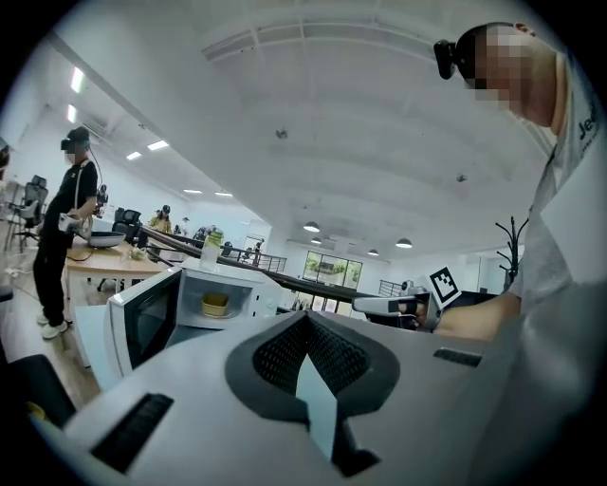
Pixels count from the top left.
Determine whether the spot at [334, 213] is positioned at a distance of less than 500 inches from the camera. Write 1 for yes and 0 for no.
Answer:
1
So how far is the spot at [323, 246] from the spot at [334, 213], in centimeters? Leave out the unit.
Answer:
228.4
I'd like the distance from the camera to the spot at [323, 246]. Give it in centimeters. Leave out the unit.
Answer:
726.9
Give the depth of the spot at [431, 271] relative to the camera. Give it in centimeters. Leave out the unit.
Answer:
399.1
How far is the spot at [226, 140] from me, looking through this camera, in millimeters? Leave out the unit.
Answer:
2003
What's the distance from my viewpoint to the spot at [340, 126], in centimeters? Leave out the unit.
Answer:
219.3
